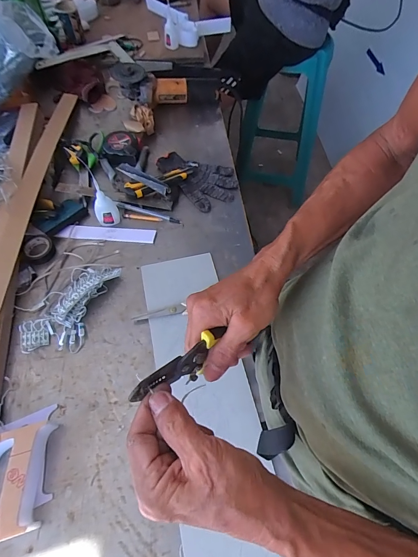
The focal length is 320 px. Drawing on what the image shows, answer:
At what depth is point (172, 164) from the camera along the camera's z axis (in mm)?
748

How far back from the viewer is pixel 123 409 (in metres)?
0.493

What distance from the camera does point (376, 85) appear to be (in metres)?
1.614

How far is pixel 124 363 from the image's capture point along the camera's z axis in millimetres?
531

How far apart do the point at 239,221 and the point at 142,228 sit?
205 mm

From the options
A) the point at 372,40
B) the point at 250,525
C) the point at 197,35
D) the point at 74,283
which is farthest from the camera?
the point at 372,40

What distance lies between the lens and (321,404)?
280 mm

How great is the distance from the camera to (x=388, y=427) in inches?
9.68

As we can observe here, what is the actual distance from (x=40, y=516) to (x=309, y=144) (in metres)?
1.734

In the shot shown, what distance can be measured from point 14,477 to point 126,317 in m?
0.267

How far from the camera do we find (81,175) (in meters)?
0.748

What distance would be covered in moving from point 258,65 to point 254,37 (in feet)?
0.273

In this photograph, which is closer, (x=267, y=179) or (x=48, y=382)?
(x=48, y=382)

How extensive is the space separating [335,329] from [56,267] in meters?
0.526

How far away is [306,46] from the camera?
1125mm

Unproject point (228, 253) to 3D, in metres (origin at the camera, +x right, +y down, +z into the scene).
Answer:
(0.038, -0.050, 0.645)

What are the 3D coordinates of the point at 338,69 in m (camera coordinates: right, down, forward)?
(0.566, -0.917, 1.412)

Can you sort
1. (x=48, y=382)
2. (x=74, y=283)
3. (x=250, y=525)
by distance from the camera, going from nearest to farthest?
(x=250, y=525) → (x=48, y=382) → (x=74, y=283)

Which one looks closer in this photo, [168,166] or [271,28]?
[168,166]

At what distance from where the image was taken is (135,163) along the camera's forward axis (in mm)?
744

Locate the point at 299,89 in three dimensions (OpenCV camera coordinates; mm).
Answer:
(624, -1304, 2218)

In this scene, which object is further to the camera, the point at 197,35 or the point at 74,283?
the point at 197,35

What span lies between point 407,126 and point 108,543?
594 millimetres
